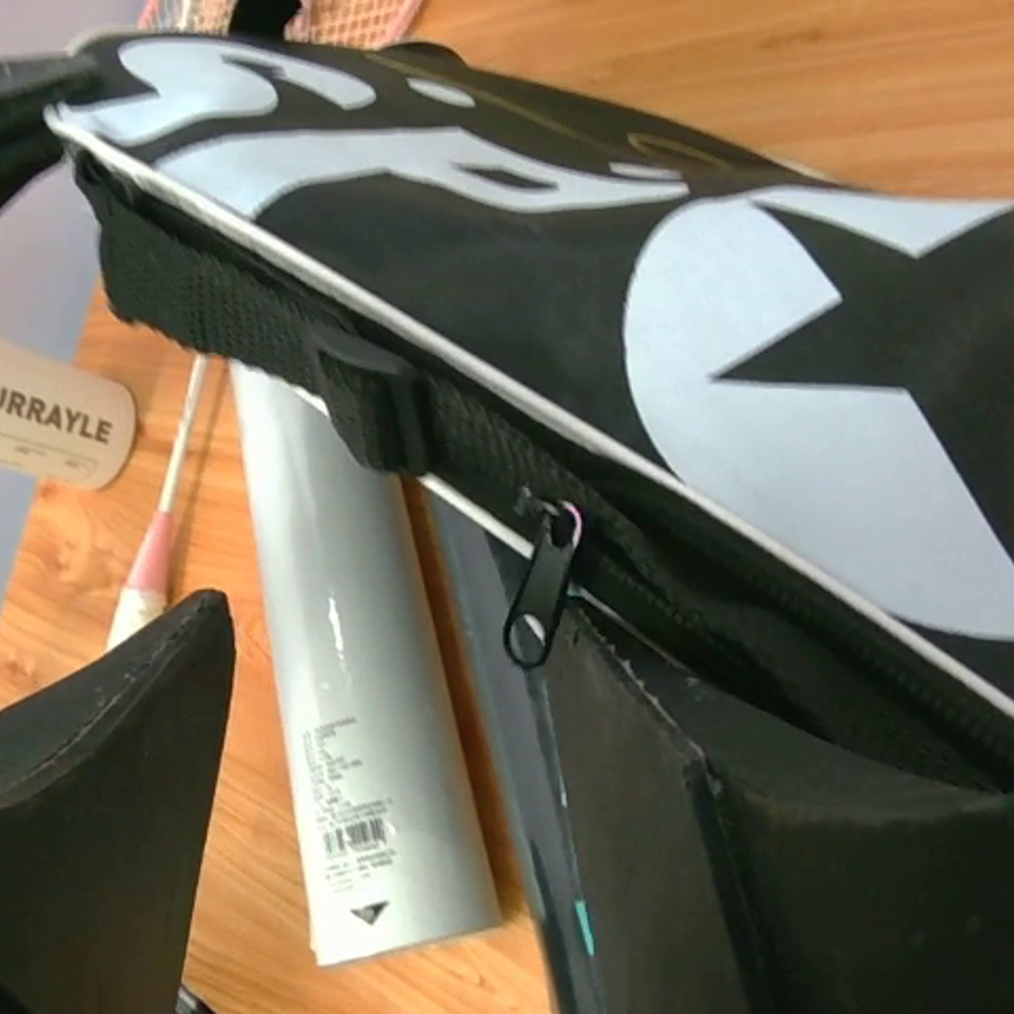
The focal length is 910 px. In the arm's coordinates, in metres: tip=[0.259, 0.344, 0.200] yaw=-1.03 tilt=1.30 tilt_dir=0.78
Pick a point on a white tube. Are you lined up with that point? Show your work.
White tube: at (379, 780)
Going straight down, the gripper lands at: (775, 705)
Gap right in the picture ≈ -0.113 m
Gap up in the picture ≈ -0.022 m
Picture right, in the arm's axes = (cos(yaw), sin(yaw)) = (cos(-1.03), sin(-1.03)) = (0.515, -0.857)
Picture up, in the arm's axes = (-sin(yaw), cos(yaw)) = (0.857, 0.515)
Move = gap right * picture right + gap up * picture up = -0.113 * (0.515, -0.857) + (-0.022) * (0.857, 0.515) = (-0.077, 0.086) m
Target = tip + move = (0.259, 0.344) + (-0.077, 0.086) = (0.182, 0.430) m
Distance to move = sqrt((-0.077)^2 + 0.086^2) = 0.115 m
Lined up (within 0.02 m)? 0.115 >= 0.02, so no
